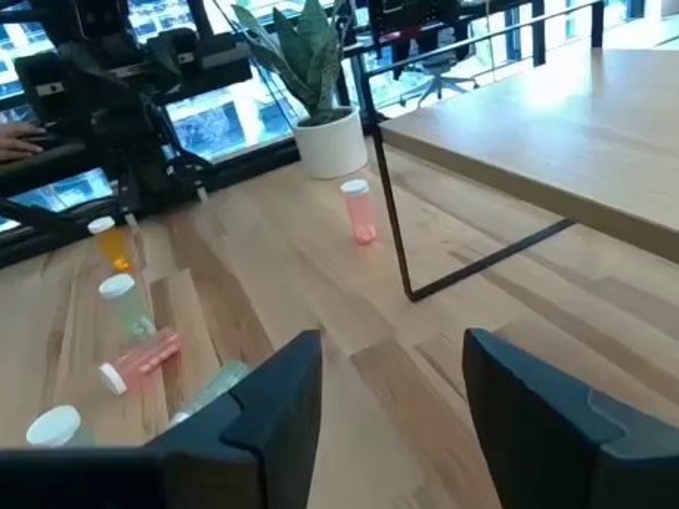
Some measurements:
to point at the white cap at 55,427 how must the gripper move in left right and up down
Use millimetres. 178 mm to the left, 119 mm down
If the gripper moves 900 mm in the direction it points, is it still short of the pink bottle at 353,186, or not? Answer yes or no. no
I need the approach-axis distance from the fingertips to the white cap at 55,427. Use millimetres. around 119 mm
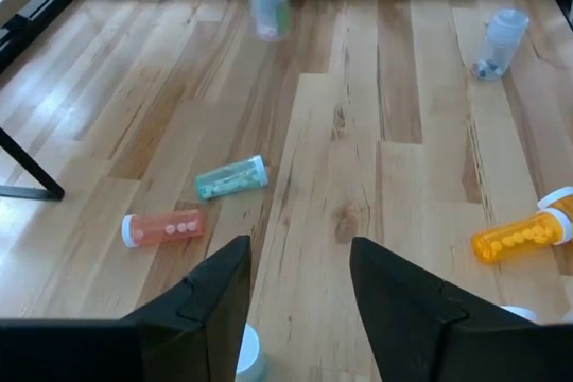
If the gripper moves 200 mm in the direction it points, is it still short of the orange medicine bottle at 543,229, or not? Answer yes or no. no
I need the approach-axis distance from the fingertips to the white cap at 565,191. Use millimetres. around 144 mm
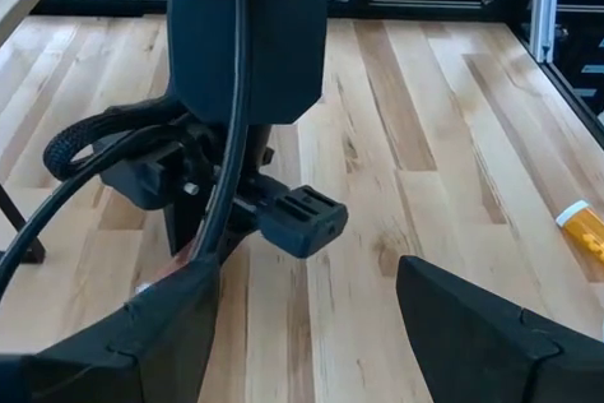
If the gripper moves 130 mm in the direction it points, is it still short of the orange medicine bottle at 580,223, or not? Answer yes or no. yes
